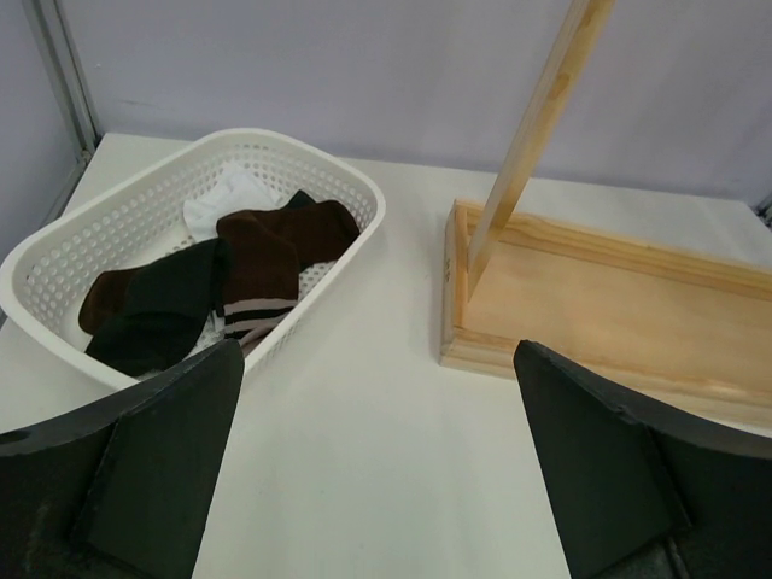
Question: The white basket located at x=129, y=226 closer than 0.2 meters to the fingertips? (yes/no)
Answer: no

